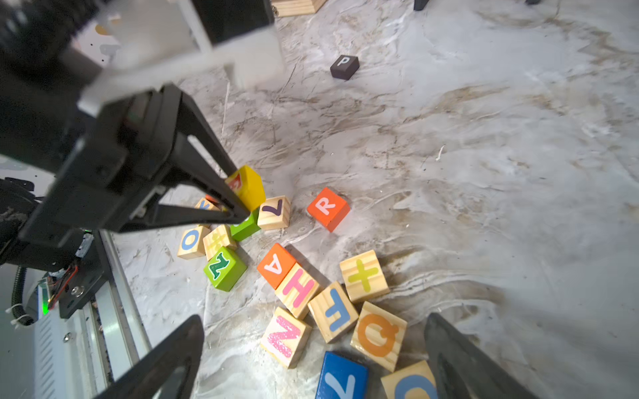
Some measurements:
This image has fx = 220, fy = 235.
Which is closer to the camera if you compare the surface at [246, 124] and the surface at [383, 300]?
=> The surface at [383, 300], I think.
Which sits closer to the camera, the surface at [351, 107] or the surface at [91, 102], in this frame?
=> The surface at [91, 102], it seems.
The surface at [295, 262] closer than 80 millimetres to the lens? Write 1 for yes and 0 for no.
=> 0
